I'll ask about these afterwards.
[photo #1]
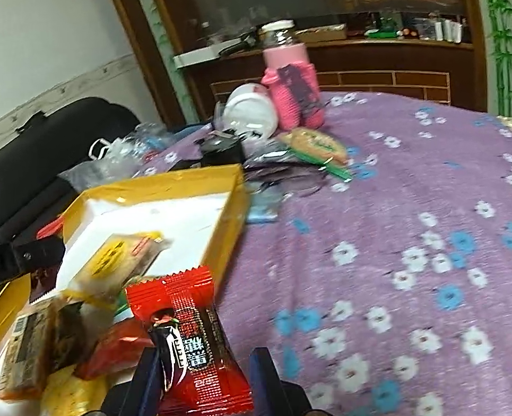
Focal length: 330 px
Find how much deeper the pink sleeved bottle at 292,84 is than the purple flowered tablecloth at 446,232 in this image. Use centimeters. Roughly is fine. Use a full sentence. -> Along the depth axis, the pink sleeved bottle at 292,84 lies beyond the purple flowered tablecloth at 446,232 by 18 cm.
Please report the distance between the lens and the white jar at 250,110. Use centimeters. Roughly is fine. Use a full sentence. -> The white jar at 250,110 has a depth from the camera of 50 cm.
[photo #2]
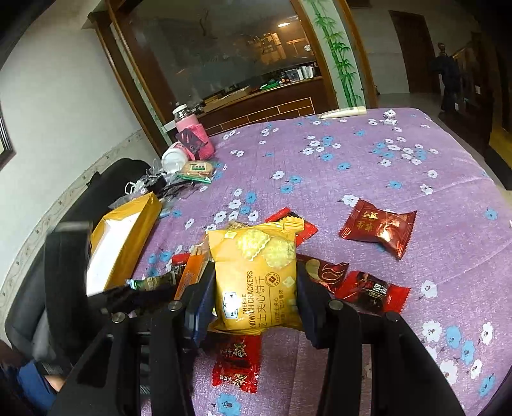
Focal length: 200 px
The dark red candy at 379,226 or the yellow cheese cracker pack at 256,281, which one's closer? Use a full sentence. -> In the comparison between the yellow cheese cracker pack at 256,281 and the dark red candy at 379,226, the closer to the camera is the yellow cheese cracker pack.
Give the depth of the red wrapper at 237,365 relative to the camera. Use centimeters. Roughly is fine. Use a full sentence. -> The red wrapper at 237,365 is at a depth of 13 cm.
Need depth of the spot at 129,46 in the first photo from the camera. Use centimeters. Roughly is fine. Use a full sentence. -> Looking through the camera, the spot at 129,46 in the first photo is about 168 cm away.
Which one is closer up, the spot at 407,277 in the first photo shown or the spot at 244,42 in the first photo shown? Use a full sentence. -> Depth-wise, of the spot at 407,277 in the first photo shown and the spot at 244,42 in the first photo shown, the nearer is the spot at 407,277 in the first photo shown.
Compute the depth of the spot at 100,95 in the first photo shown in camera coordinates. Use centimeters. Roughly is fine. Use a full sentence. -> The spot at 100,95 in the first photo shown appears at a camera distance of 155 cm.
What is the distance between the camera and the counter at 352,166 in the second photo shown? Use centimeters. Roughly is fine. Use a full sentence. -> The counter at 352,166 in the second photo shown has a depth from the camera of 29 cm.
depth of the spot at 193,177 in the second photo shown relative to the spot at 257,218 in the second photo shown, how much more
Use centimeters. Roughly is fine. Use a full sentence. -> Along the depth axis, the spot at 193,177 in the second photo shown lies beyond the spot at 257,218 in the second photo shown by 15 cm.
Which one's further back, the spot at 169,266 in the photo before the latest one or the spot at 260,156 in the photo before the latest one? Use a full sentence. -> Of the pair the spot at 169,266 in the photo before the latest one and the spot at 260,156 in the photo before the latest one, the one farther out is the spot at 260,156 in the photo before the latest one.
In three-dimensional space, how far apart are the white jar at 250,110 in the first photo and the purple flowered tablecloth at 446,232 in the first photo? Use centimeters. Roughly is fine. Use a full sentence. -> Measured point to point, the white jar at 250,110 in the first photo and the purple flowered tablecloth at 446,232 in the first photo are 34 cm apart.
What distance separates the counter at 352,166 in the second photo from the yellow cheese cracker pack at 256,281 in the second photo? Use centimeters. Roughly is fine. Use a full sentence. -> The 3D distance between the counter at 352,166 in the second photo and the yellow cheese cracker pack at 256,281 in the second photo comes to 27 cm.
